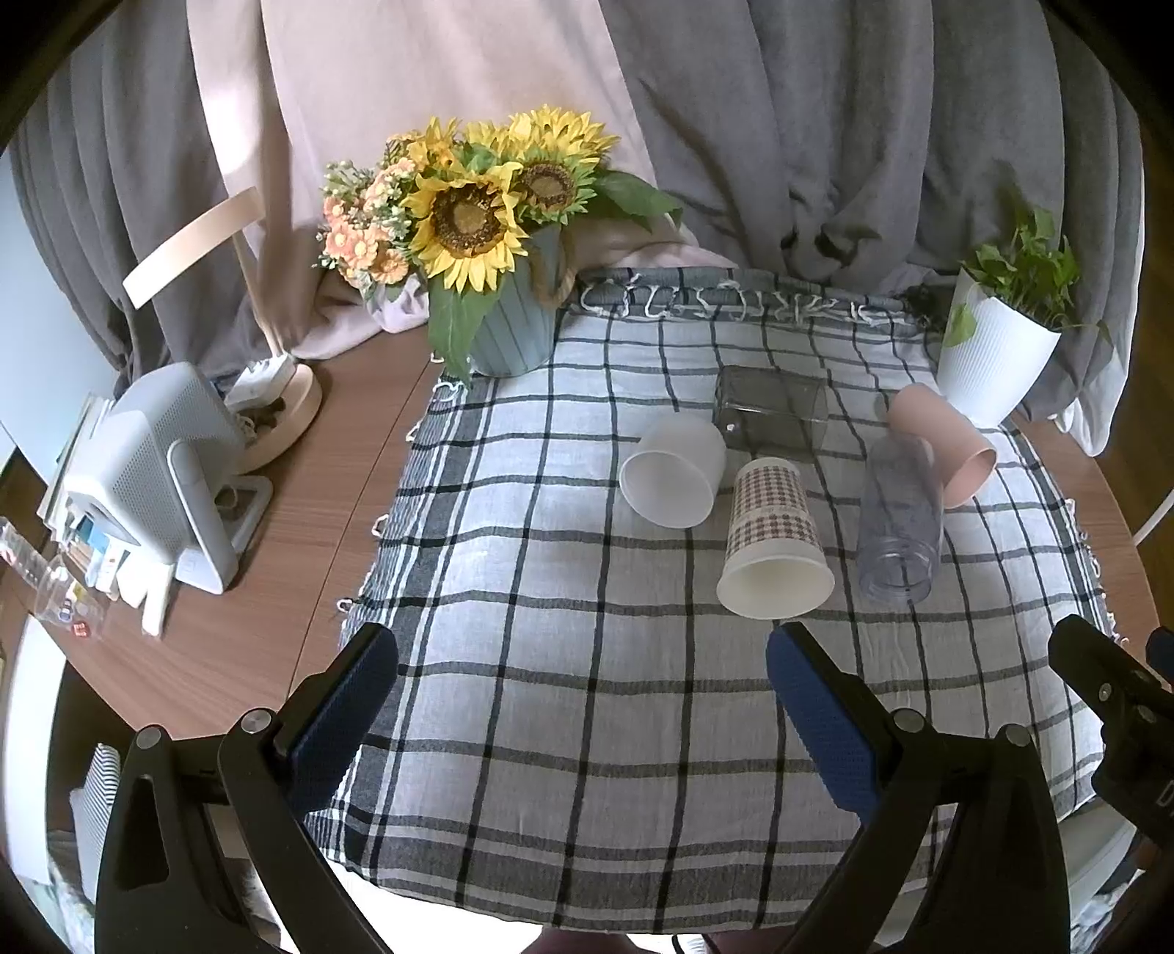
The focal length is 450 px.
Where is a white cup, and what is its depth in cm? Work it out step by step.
Pixel: (670, 478)
Edges: (655, 523), (689, 415)
Apparent size = √((689 - 655)² + (523 - 415)²) = 113 px
True size ≈ 8.2 cm
Depth = focal length × true size / apparent size = 450 × 8.2 / 113 = 32.7 cm
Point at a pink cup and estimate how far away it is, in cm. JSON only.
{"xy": [963, 455], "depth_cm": 26.8}
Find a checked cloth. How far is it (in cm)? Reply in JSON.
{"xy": [580, 750], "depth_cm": 24.1}
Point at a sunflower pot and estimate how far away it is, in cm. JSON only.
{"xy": [515, 336], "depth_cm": 42.7}
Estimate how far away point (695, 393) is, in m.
0.42
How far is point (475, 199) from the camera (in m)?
0.26
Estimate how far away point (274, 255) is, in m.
0.46
